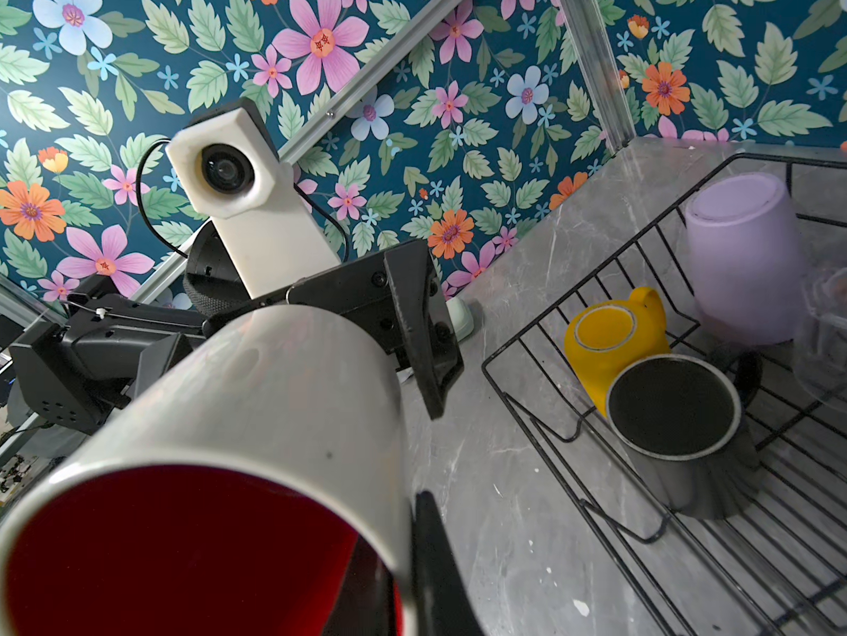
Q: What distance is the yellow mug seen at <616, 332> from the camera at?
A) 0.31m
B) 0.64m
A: A
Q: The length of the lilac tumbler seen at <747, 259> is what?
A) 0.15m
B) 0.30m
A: A
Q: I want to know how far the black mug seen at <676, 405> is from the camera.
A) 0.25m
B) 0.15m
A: A
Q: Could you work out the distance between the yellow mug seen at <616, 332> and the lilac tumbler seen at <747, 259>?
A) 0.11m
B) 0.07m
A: A
